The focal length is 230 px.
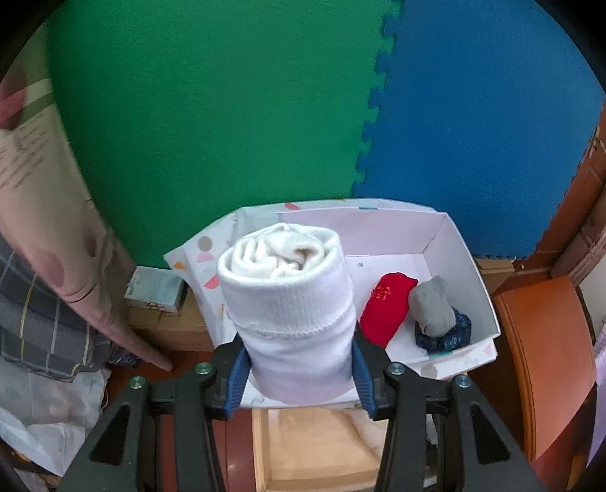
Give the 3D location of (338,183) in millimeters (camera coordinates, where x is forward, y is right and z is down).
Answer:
(487, 86, -169)

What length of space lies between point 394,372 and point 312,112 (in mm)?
418

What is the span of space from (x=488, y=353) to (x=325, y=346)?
42.4 centimetres

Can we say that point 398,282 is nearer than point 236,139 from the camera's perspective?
Yes

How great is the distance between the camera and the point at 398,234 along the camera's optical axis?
14.83 inches

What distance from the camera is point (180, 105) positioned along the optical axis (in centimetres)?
31.2

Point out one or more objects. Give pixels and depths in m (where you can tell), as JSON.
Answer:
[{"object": "open white box", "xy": [458, 242], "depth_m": 0.309}, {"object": "orange-brown chair", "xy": [545, 360]}, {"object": "wooden drawer", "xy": [303, 454], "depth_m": 0.325}, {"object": "red roll", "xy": [386, 307], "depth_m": 0.302}, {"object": "grey roll", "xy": [432, 307], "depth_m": 0.276}]

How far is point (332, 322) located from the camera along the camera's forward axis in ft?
0.28

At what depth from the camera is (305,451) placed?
0.33 meters

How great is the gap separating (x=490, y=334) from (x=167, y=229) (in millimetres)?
713

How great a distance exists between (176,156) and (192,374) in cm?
46.7

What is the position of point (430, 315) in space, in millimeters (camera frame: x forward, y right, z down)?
(271, 176, 74)

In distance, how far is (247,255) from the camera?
0.285 feet

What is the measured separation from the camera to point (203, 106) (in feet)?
1.07

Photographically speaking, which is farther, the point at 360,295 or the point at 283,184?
the point at 283,184

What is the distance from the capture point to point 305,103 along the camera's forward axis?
1.121ft

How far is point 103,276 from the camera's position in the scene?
389 millimetres
